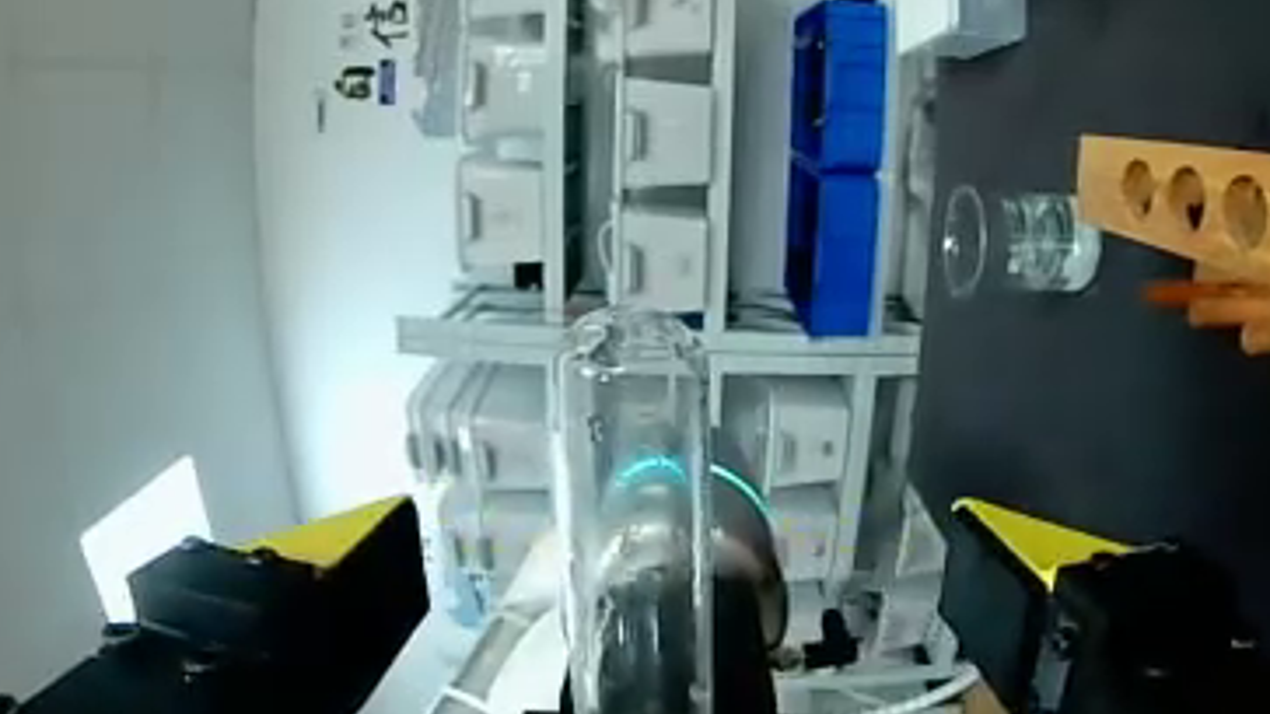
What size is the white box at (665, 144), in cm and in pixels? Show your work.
Real span ≈ 24.3 cm
Endpoints: (664, 185), (667, 83)
Apparent span = √((667 - 664)² + (185 - 83)²) = 102 px
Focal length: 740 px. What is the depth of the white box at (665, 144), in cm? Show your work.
Distance = focal length · real span / apparent span = 740 · 24.3 / 102 = 176.3 cm
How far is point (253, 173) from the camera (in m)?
2.413
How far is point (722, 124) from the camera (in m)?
1.769
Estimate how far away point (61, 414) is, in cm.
141.4
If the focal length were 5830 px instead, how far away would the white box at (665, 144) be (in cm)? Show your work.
Distance = focal length · real span / apparent span = 5830 · 24.3 / 102 = 1388.9 cm
